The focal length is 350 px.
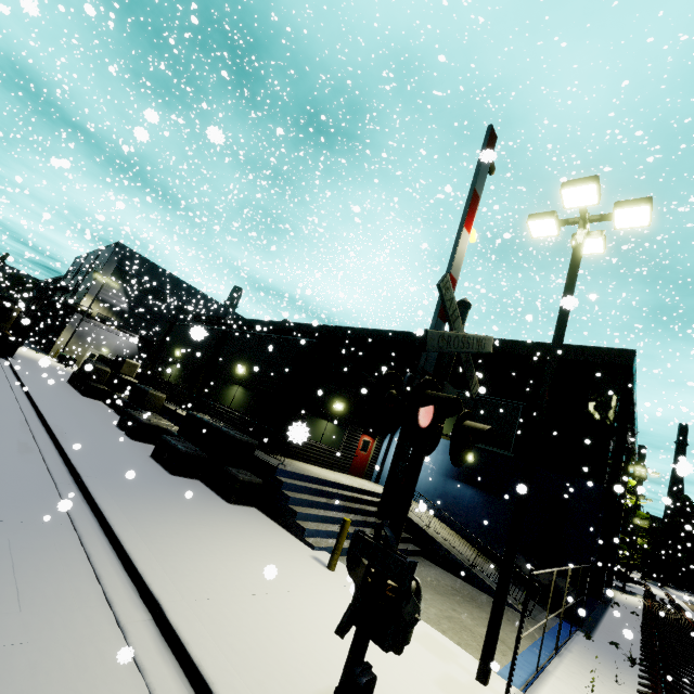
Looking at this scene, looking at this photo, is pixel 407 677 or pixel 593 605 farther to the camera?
pixel 593 605

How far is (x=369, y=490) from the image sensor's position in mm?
14992

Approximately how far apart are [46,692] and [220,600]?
2332 millimetres

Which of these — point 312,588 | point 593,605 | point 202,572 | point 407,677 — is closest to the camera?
point 407,677

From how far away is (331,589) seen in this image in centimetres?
727

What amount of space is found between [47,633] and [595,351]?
60.9 feet

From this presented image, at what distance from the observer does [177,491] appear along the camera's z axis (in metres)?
9.69

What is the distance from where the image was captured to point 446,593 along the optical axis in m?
10.3

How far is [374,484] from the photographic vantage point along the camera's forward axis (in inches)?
748

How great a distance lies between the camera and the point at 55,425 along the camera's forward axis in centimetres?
1147

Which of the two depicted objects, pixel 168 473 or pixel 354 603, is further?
pixel 168 473

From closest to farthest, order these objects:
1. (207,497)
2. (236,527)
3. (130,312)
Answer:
(236,527) < (207,497) < (130,312)

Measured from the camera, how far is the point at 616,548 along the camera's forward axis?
27047 mm

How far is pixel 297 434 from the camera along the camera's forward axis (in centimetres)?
148

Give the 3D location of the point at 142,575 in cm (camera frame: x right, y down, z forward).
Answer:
(-307, 343, 521)

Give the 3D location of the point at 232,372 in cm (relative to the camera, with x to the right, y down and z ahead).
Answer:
(-607, 135, 1842)

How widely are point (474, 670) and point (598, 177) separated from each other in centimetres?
993

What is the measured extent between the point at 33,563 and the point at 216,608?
2.69m

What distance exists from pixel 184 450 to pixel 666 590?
225ft

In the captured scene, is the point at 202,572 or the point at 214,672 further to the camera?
the point at 202,572

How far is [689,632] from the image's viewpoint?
64.2 ft

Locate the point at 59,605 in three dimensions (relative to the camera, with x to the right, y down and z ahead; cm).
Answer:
(-365, 328, 440)

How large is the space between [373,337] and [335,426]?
8.11 meters
